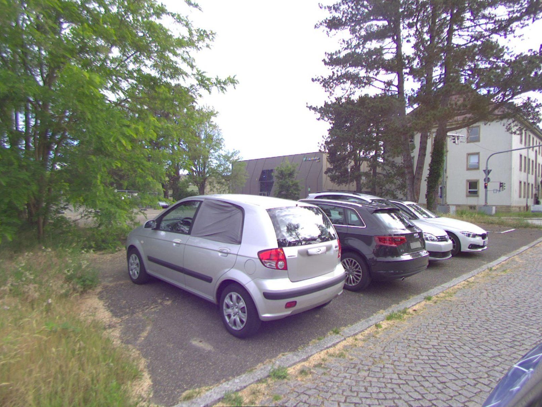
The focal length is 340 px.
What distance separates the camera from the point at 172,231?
16.5ft

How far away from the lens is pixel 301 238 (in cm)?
423

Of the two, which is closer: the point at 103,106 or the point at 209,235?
the point at 209,235

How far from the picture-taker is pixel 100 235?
774 cm

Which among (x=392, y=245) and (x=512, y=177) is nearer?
(x=392, y=245)

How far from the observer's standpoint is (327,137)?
27.8 meters

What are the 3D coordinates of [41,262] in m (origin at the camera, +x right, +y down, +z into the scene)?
(-3.79, 0.93, 5.38)

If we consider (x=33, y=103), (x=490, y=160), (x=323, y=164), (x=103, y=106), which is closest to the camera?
(x=103, y=106)

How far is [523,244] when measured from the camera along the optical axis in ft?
40.4

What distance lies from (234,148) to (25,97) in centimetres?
4130

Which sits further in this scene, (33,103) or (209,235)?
(33,103)

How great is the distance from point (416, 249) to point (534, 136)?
58.9 meters

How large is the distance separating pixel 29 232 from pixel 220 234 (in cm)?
605

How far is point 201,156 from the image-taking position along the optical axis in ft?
146

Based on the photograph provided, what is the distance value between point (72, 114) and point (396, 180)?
148ft

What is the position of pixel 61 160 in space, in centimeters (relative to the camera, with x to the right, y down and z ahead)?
(-437, -86, 676)

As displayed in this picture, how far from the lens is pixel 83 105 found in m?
4.78

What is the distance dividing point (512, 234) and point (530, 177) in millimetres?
43055

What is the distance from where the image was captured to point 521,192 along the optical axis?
4538 cm

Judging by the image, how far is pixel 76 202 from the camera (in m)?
5.58

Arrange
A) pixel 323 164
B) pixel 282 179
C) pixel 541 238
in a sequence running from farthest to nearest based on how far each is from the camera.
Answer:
pixel 323 164 → pixel 282 179 → pixel 541 238

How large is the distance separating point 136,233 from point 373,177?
145 feet

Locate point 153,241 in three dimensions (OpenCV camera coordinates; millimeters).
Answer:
(-1749, 541, 4903)
